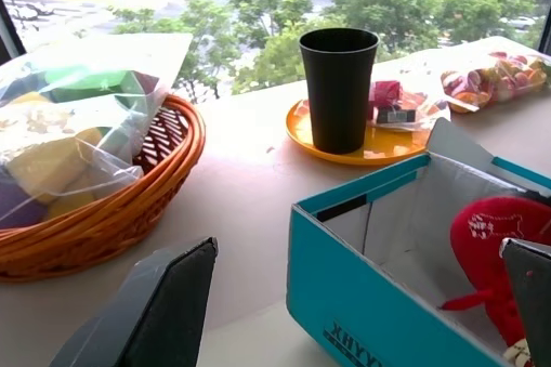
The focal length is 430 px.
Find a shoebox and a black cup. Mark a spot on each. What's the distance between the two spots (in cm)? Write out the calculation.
Shoebox: pixel (374, 267), depth ≈ 20.2 cm
Black cup: pixel (348, 81), depth ≈ 41.6 cm
Difference across the image ≈ 16.3 cm
Depth difference = 41.6 − 20.2 = 21.4 cm
Straight-line distance = √(difference across the image² + depth difference²) = √(16.3² + 21.4²) = 26.9 cm
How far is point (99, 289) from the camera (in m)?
0.33
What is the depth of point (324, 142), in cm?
46.4
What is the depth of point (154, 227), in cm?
37.4
